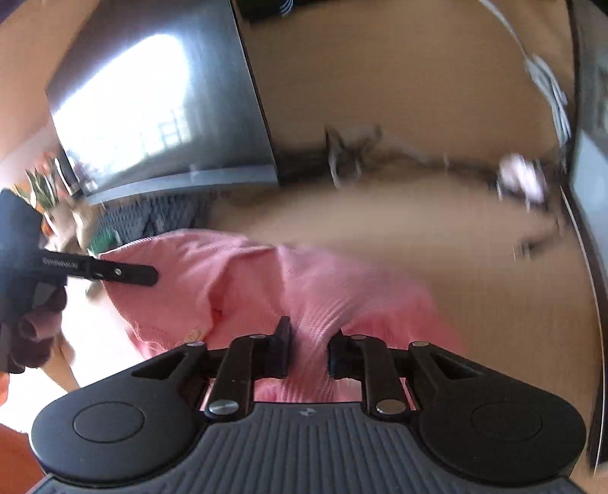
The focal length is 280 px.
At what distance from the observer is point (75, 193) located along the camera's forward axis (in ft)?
2.100

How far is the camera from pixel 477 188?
0.345 m

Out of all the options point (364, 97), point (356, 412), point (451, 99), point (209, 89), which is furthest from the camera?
point (364, 97)

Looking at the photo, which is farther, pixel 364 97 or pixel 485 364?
pixel 364 97

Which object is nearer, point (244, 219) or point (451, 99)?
point (451, 99)

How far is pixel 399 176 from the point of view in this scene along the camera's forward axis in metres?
0.414

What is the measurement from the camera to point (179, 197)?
18.22 inches

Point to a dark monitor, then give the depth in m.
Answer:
(152,110), 0.319 m

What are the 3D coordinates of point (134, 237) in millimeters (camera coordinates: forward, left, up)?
(461, 328, 40)

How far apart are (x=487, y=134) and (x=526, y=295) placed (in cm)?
24.6

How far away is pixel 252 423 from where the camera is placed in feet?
0.172

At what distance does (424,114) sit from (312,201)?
8.63 inches

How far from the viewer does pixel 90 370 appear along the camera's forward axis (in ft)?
0.987

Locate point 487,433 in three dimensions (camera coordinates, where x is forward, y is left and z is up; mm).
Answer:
(42, -38, -37)

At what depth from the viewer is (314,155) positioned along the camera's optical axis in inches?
17.63

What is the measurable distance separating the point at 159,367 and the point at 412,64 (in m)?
0.422

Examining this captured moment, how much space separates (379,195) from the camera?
0.396 metres

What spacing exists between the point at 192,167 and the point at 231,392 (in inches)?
14.68
